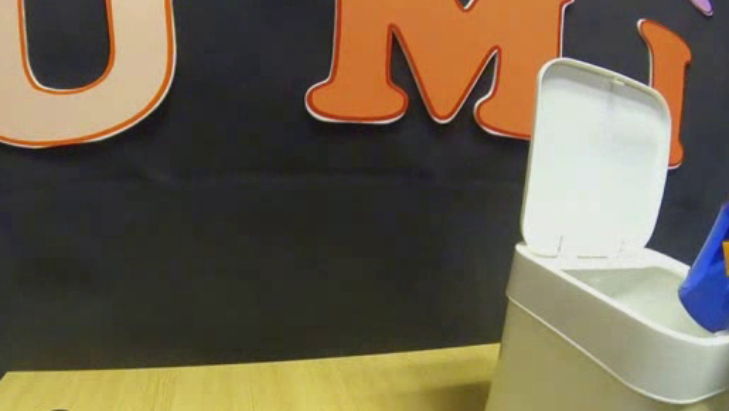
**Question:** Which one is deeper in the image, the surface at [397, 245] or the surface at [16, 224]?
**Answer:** the surface at [397, 245]

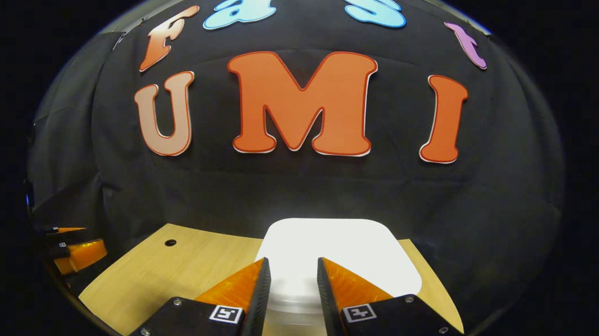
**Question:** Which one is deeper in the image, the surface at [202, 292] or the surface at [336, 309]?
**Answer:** the surface at [202, 292]

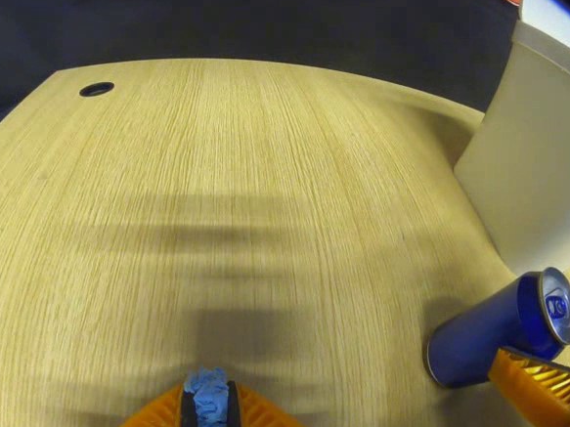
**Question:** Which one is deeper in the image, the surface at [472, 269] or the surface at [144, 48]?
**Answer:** the surface at [144, 48]

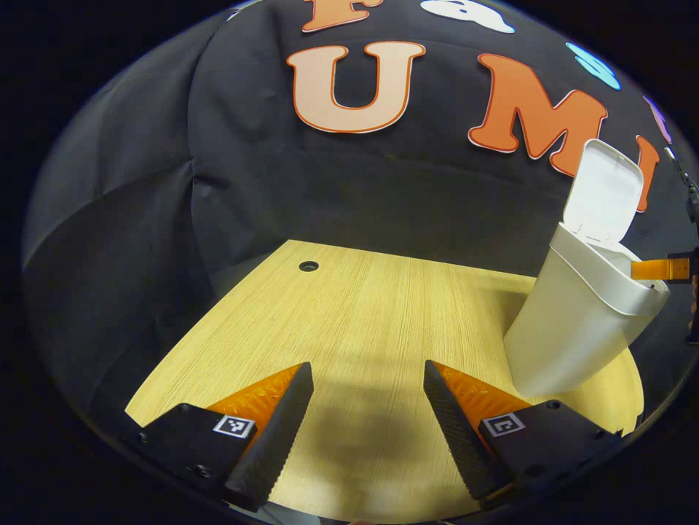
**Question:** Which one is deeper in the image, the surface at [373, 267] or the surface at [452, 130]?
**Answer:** the surface at [373, 267]

